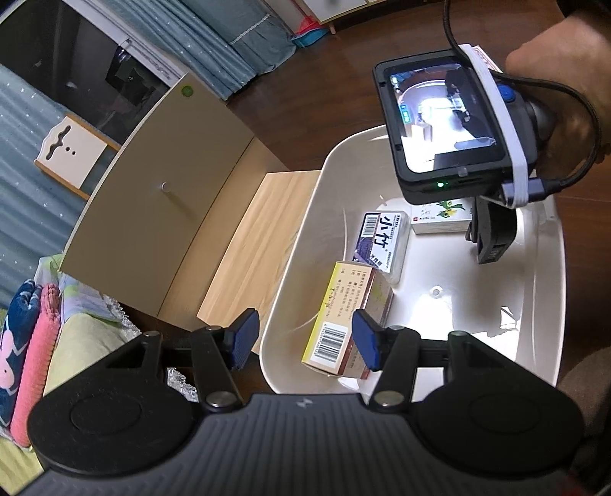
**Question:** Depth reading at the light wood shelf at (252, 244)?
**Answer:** Roughly 538 millimeters from the viewpoint.

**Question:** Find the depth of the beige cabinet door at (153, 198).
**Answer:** Around 442 millimeters.

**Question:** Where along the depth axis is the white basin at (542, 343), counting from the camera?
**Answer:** It's about 171 millimeters away.

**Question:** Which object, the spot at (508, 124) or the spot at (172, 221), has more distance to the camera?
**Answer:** The spot at (172, 221) is farther.

